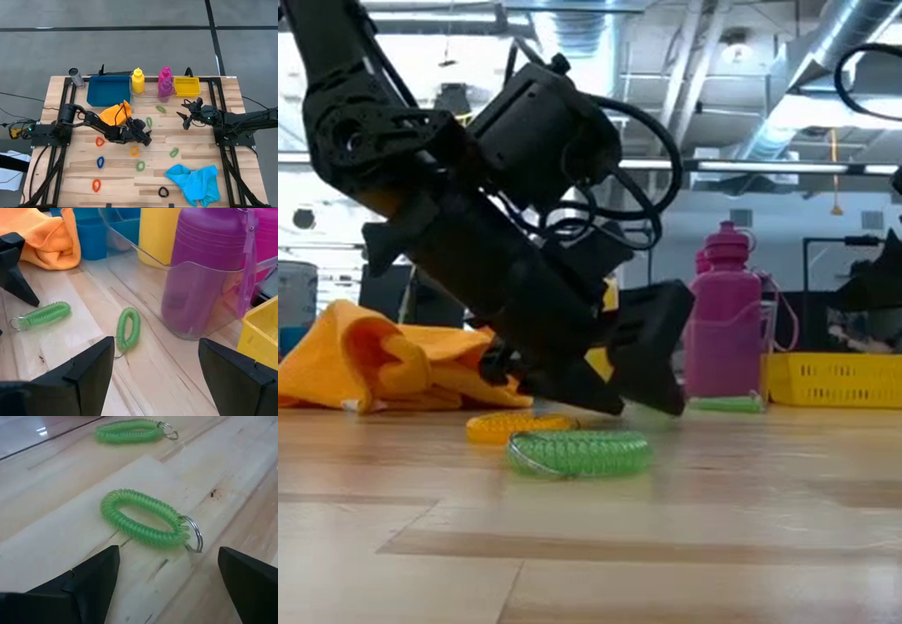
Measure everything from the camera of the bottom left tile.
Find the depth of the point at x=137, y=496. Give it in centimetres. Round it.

about 13 centimetres

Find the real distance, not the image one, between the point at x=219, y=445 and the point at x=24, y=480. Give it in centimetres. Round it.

about 18 centimetres

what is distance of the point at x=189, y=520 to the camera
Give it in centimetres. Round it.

about 13 centimetres

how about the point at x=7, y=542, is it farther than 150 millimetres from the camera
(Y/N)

N

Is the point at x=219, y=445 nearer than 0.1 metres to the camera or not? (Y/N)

N

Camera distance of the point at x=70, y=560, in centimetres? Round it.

about 11 centimetres

